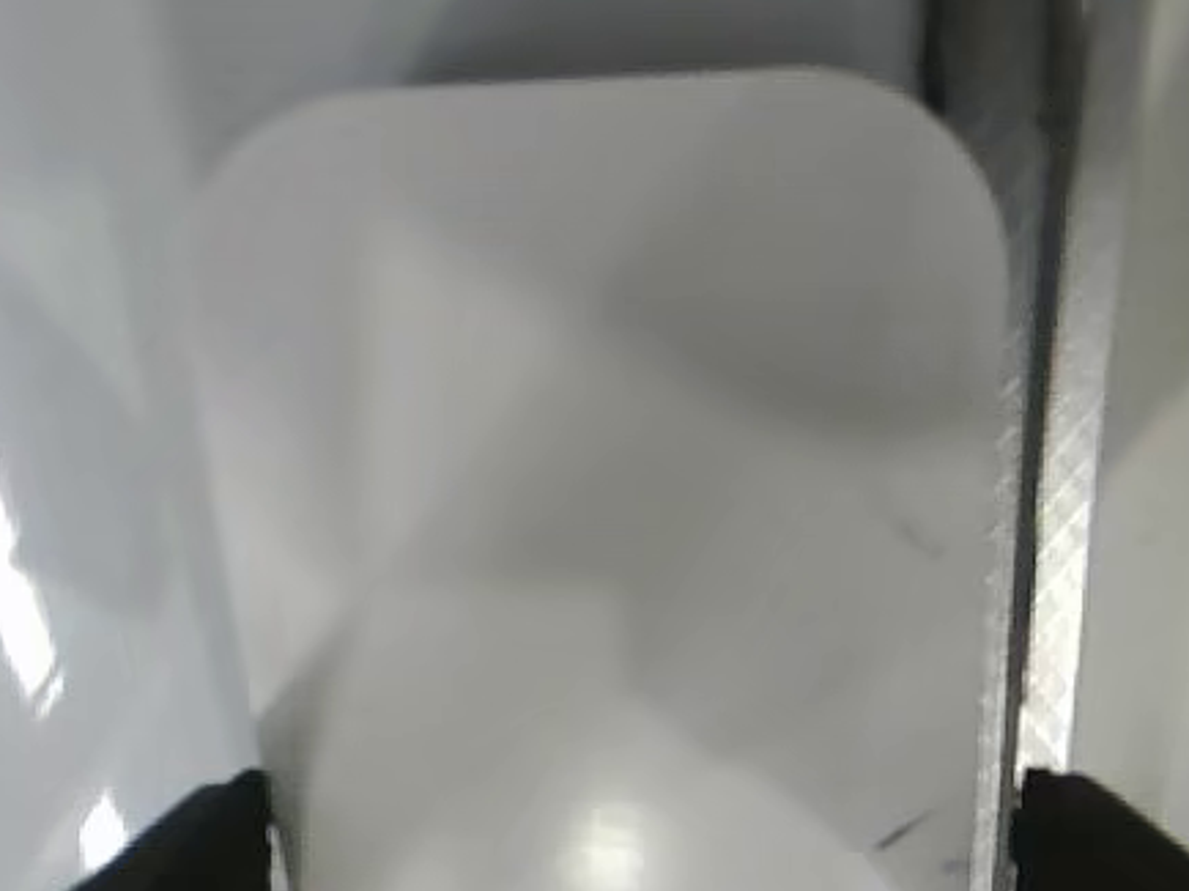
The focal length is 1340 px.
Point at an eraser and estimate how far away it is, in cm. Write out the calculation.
Position in the image: (615, 604)
Edge pixels: (258, 681), (987, 681)
Size in pixels = 987 - 258 = 729 px
Real size ~ 6.1 cm
Depth = focal length * real size / size in pixels = 1340 * 6.1 / 729 = 11.2 cm
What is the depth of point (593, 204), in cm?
9.4
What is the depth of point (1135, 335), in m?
0.133
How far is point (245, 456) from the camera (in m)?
0.105
